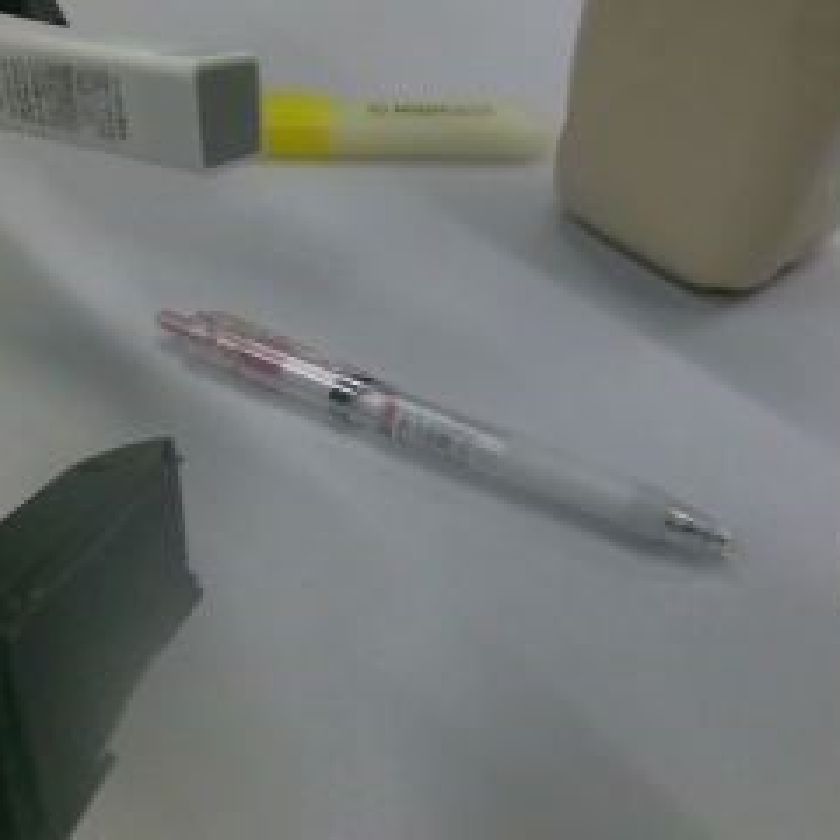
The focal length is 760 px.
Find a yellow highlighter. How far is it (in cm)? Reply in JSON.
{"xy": [316, 127], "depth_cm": 26.4}
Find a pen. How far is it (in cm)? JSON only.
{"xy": [229, 341], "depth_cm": 18.7}
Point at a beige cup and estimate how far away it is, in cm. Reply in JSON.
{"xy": [736, 96], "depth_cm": 18.9}
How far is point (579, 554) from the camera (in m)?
0.164
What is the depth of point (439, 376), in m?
0.198
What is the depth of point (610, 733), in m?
0.138
